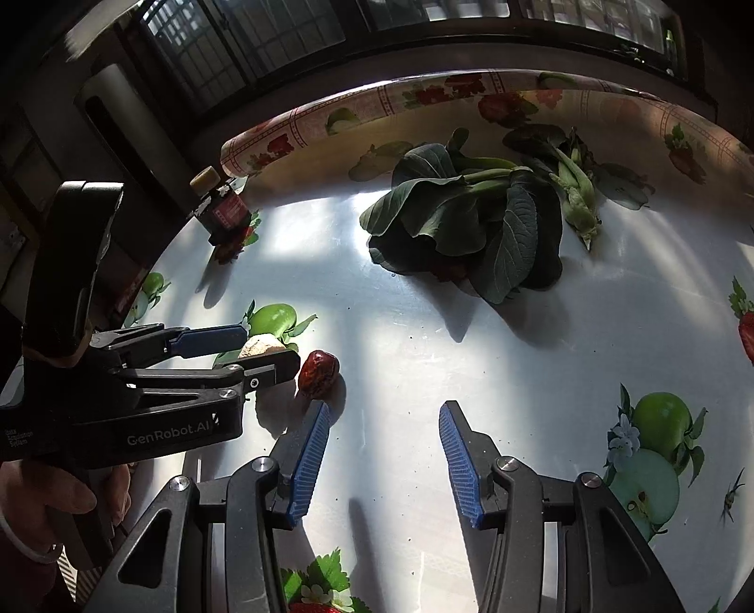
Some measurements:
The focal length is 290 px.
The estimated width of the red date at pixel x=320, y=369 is 2 centimetres.
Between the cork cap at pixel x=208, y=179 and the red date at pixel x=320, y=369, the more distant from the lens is the cork cap.
